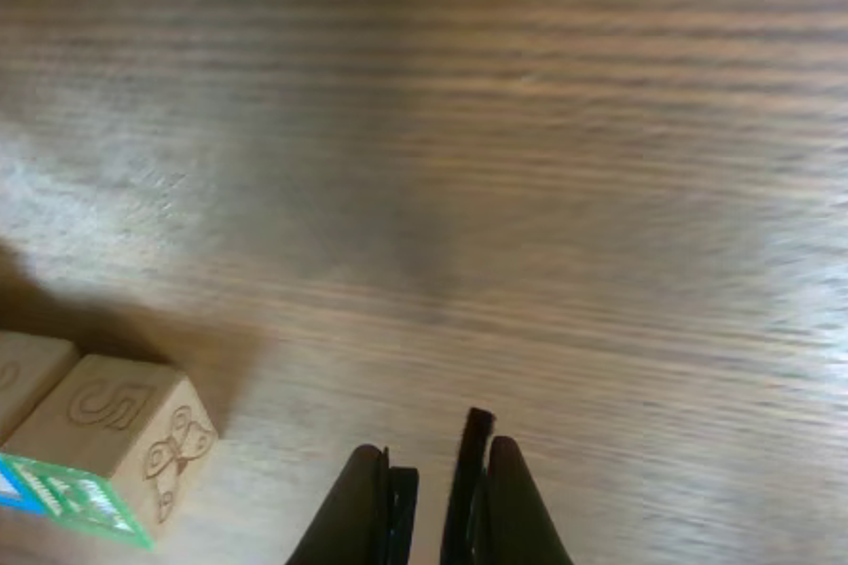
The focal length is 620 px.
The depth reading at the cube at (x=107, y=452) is 0.133m.
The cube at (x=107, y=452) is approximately 0.038m in width.
